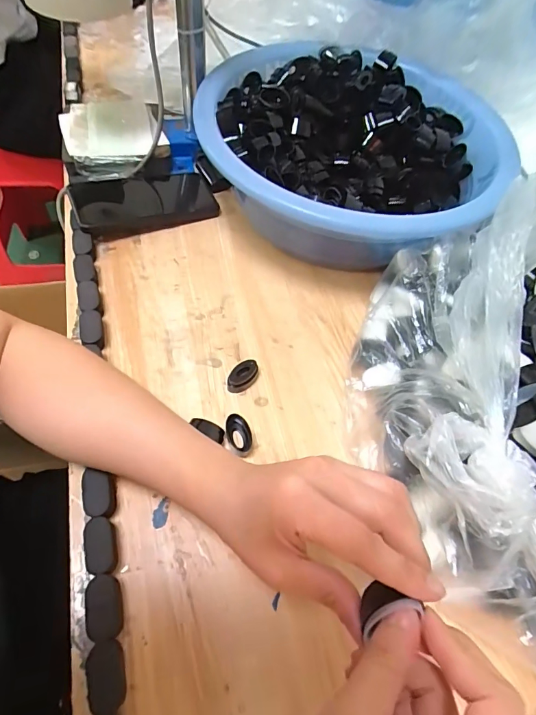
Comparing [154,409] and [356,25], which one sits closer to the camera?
[154,409]

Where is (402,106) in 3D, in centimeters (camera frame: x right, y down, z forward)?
(17.2, -32.1, 50.2)

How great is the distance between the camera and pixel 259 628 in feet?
0.89

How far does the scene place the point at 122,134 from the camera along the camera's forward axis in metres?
0.49

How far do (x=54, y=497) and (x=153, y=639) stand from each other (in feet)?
0.93

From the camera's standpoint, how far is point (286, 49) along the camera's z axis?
0.53 metres

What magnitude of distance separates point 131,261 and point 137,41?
517mm

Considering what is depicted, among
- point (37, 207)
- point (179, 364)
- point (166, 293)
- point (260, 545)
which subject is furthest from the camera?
point (37, 207)

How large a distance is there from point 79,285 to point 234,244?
0.18 metres

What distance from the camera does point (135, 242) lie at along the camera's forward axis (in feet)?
1.47

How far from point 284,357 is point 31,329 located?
0.22 meters

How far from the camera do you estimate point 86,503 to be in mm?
300

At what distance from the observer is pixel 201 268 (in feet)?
1.46

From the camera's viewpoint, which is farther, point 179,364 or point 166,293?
point 166,293

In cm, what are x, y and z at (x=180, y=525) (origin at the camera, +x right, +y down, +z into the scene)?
(-6.6, 12.7, 29.8)

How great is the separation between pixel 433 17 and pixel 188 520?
68.2 centimetres

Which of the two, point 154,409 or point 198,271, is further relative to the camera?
point 198,271

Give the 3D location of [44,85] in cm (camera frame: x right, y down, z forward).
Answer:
(-38.2, -46.4, 67.0)

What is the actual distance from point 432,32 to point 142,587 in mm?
724

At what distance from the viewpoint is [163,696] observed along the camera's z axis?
0.25 metres

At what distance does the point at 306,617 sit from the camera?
27.4cm

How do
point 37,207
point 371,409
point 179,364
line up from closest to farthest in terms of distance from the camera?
point 371,409 < point 179,364 < point 37,207

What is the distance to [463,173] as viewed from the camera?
47.3 centimetres
